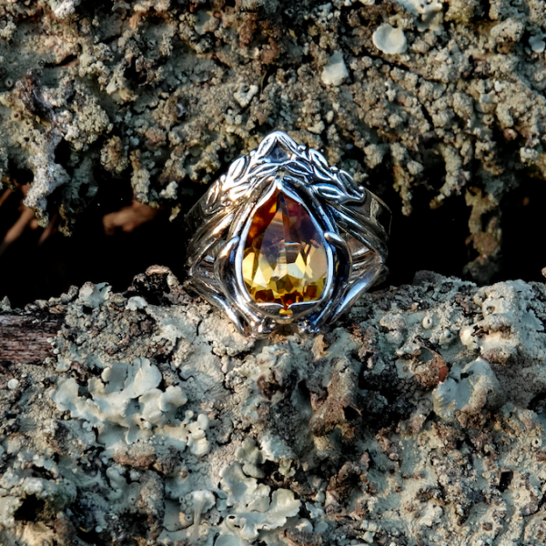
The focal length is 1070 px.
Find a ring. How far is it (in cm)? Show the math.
Pixel: (285, 240)
Endpoints: (187, 264), (389, 213)
Size in the image = √((389 − 187)² + (264 − 213)²) = 208 px
Physical size ≈ 2.2 cm
Depth = focal length × physical size ÷ size in the image = 1070 × 2.2 ÷ 208 = 11.3 cm
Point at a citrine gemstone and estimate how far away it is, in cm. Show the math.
Pixel: (284, 254)
Endpoints: (278, 188), (289, 315)
Size in the image = √((289 − 278)² + (315 − 188)²) = 127 px
Physical size ≈ 1.3 cm
Depth = focal length × physical size ÷ size in the image = 1070 × 1.3 ÷ 127 = 11.0 cm
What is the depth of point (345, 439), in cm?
10.6
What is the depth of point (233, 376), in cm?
11.1
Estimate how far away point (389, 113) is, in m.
0.125
